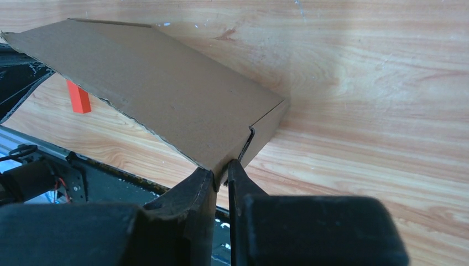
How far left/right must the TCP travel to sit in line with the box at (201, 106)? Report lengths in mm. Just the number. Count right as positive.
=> -14
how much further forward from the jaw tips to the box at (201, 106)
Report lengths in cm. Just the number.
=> 2.8
